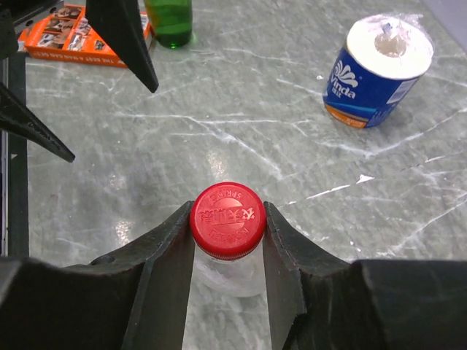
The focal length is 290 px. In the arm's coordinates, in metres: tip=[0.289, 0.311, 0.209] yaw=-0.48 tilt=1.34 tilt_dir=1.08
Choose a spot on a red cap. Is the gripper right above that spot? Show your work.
Red cap: at (228, 215)
Going straight down, the gripper lands at: (228, 209)
Gap right in the image ≈ -0.001 m
Gap up in the image ≈ -0.011 m
Image right, in the arm's axes = (cos(yaw), sin(yaw)) = (cos(-0.48), sin(-0.48)) = (0.887, -0.462)
Image up, in the arm's axes = (-sin(yaw), cos(yaw)) = (0.462, 0.887)
Move = gap right × image right + gap up × image up = -0.001 × (0.887, -0.462) + (-0.011) × (0.462, 0.887) = (-0.006, -0.009) m
Goal = tip + move = (0.289, 0.311) + (-0.006, -0.009) = (0.283, 0.302) m
Distance to move = √((-0.006)² + (-0.009)²) = 0.011 m
Lined up (within 0.02 m)? 0.011 < 0.02, so yes
